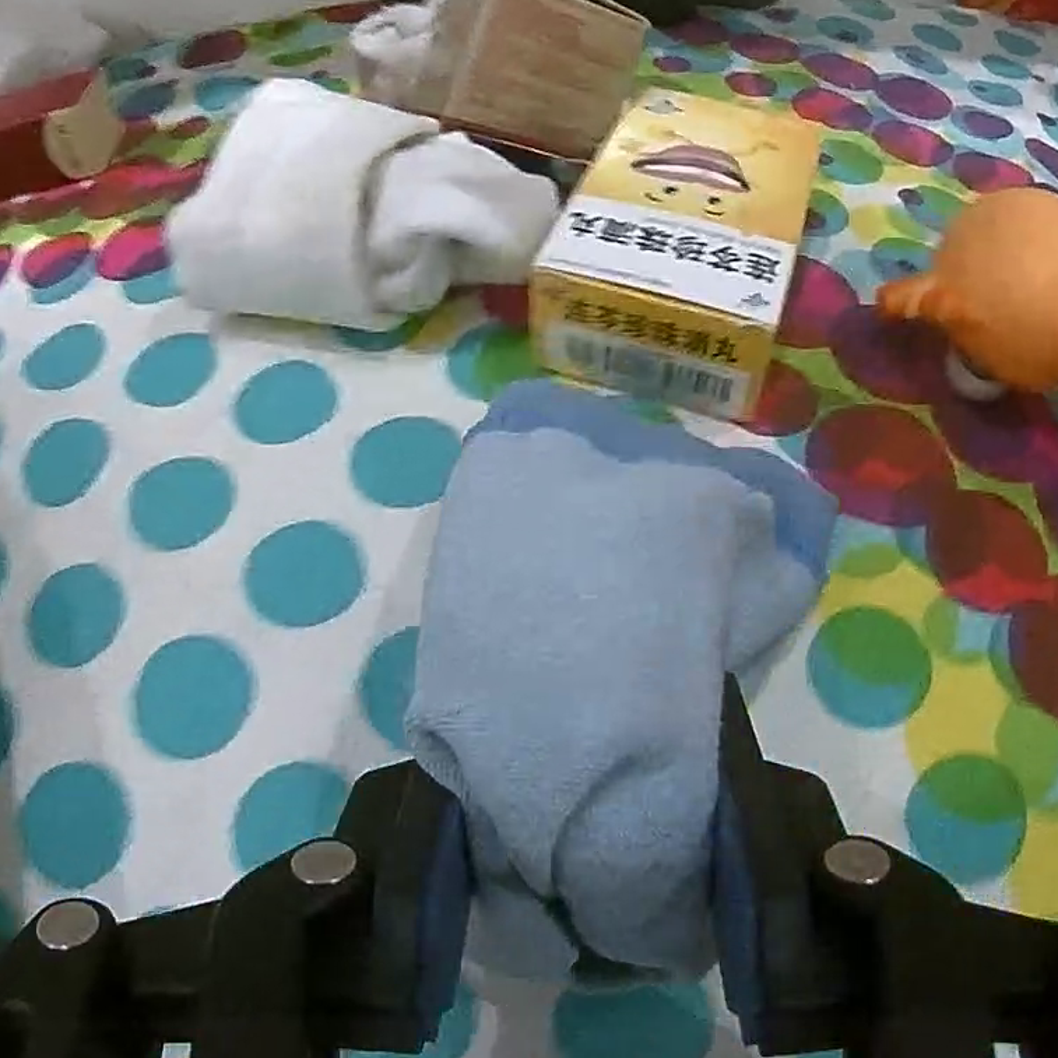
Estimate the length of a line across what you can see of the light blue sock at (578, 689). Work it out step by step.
True size ≈ 3.8 cm
Opposite edges: (420, 642), (717, 730)
Apparent size = sqrt((717 - 420)^2 + (730 - 642)^2) = 310 px
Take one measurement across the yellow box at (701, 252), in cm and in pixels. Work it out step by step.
True size ≈ 4.9 cm
Opposite edges: (561, 216), (789, 275)
Apparent size = sqrt((789 - 561)^2 + (275 - 216)^2) = 236 px
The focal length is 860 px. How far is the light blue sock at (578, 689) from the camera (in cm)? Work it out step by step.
Depth = focal length * true size / apparent size = 860 * 3.8 / 310 = 10.5 cm
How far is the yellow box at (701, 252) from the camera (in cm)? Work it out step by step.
Depth = focal length * true size / apparent size = 860 * 4.9 / 236 = 17.9 cm
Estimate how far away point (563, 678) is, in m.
0.100
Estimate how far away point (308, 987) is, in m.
0.061
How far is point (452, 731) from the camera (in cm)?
9.7
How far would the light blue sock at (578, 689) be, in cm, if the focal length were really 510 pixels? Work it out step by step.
Depth = focal length * true size / apparent size = 510 * 3.8 / 310 = 6.3 cm
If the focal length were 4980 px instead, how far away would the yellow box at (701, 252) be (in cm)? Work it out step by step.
Depth = focal length * true size / apparent size = 4980 * 4.9 / 236 = 103.4 cm
